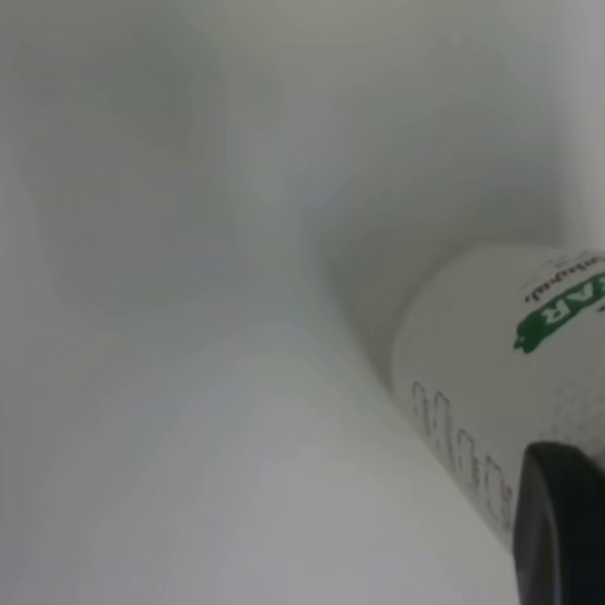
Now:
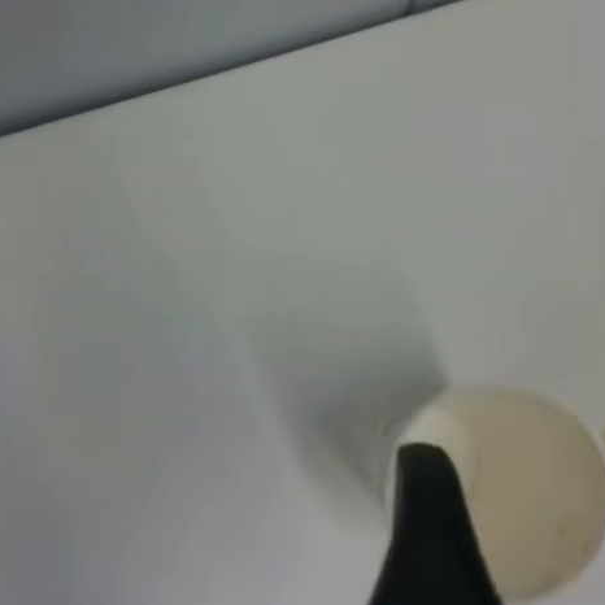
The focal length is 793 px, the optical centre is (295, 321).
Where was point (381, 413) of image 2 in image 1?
[425, 207]
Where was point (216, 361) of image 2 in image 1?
[128, 71]
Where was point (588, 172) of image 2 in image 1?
out of view
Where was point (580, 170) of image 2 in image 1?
out of view
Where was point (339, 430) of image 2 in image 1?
[351, 231]
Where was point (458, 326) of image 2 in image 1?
[583, 59]
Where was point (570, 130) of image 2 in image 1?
out of view
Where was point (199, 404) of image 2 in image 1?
[90, 155]
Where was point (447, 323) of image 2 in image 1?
[565, 52]
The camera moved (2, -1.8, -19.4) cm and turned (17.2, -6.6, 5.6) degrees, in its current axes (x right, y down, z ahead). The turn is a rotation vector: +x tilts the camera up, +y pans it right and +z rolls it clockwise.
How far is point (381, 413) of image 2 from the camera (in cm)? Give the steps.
Same point in image 1: (425, 207)
Lens distortion: small
Without the rotation = (425, 207) rotated by (-17.2, 6.6, -5.6) degrees = (521, 430)
Shift in x = 521 − 381 = 140 px
Pixels from centre = 521 − 295 = 226 px
Depth = (focal length × move right − pixels from centre × move ahead) / shift = (793 × 2 − 226 × (-19.4)) / 140 = (1586 − (-4384.4)) / 140 = 5970.4 / 140 = 42.6 cm
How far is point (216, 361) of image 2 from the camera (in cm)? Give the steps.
Same point in image 1: (128, 71)
Lens distortion: small
Without the rotation = (128, 71) rotated by (-17.2, 6.6, -5.6) degrees = (216, 331)
Shift in y = 331 − 361 = -30 px
Pixels from centre = 331 − 321 = 10 px
Depth = (focal length × move down − pixels from centre × move ahead) / shift = (793 × (-1.8) − 10 × (-19.4)) / (-30) = (-1427.4 − (-194)) / (-30) = -1233.4 / (-30) = 41.1 cm
